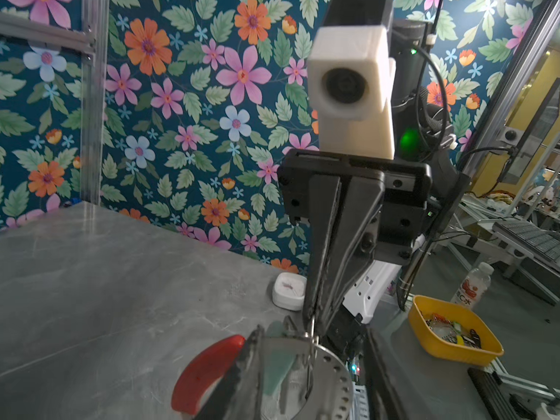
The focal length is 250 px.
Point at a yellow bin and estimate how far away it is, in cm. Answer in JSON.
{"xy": [448, 312], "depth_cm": 77.8}
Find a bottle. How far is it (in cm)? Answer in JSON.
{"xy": [475, 285], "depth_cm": 82.1}
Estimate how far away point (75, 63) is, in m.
0.614
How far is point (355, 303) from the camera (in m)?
0.469
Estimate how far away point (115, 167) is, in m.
0.748
